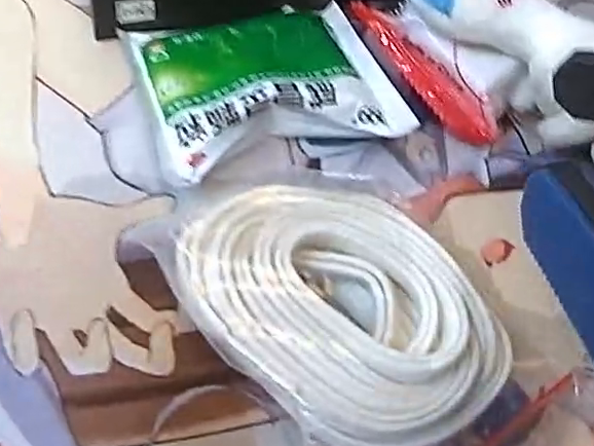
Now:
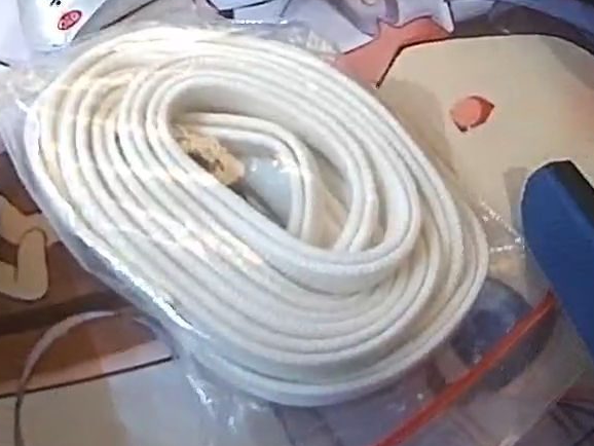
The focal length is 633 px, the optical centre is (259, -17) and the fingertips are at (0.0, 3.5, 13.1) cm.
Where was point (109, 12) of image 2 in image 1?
[227, 155]
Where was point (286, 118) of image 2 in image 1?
[376, 258]
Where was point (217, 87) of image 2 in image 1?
[327, 233]
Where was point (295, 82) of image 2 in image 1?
[383, 231]
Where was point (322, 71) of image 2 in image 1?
[401, 222]
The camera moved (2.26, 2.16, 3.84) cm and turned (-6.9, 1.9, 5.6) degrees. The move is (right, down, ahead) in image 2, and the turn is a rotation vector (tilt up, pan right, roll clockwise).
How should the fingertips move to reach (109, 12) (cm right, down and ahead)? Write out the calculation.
In image 1: (227, 155)
Lens distortion: small
Corrected for the turn = (227, 155) rotated by (6.9, -1.9, -5.6) degrees = (220, 79)
Disparity in x = 220 - 109 = 111 px
Pixels from centre = 220 - 259 = -39 px
Depth = (focal length * move right - pixels from centre * move ahead) / disparity = (633 * 2.26 - (-39) * 3.84) / 111 = (1430.58 - (-149.76)) / 111 = 1580.34 / 111 = 14.2 cm
Right of the camera = (x - centre x) * depth / focal length = (109 - 259) * 14.2 / 633 = -3.4 cm
Down from the camera = (y - centre y) * depth / focal length = (12 - (-17)) * 14.2 / 633 = 0.7 cm
From the fingertips = (right, down, depth) - fingertips = (-3.4, 0.7, 14.2) - (0.0, 3.5, 13.1) = (-3.4, -2.8, 1.1) cm
Between the fingers? no
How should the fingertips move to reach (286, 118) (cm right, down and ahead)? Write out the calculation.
In image 1: (376, 258)
Lens distortion: too large to triangulate
Estimated depth ≈ 10.9 cm
Right of the camera = (x - centre x) * depth / focal length = (286 - 259) * 10.9 / 633 = 0.5 cm
Down from the camera = (y - centre y) * depth / focal length = (118 - (-17)) * 10.9 / 633 = 2.3 cm
From the fingertips = (right, down, depth) - fingertips = (0.5, 2.3, 10.9) - (0.0, 3.5, 13.1) = (0.5, -1.2, -2.2) cm
Between the fingers? maybe
